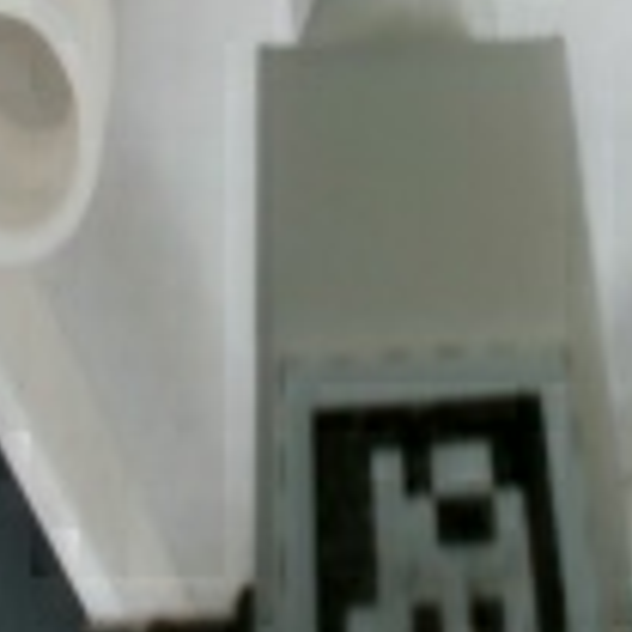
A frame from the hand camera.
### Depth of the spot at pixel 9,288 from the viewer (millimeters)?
In this image, the depth of the spot at pixel 9,288 is roughly 206 mm.

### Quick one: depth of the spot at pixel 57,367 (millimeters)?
The estimated depth of the spot at pixel 57,367 from the camera is 216 mm.

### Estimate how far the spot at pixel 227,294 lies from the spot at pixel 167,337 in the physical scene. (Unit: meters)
As the crow flies, the spot at pixel 167,337 to the spot at pixel 227,294 is 0.015 m.

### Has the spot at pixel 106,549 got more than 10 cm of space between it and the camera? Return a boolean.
true

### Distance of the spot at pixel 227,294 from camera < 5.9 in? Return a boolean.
false

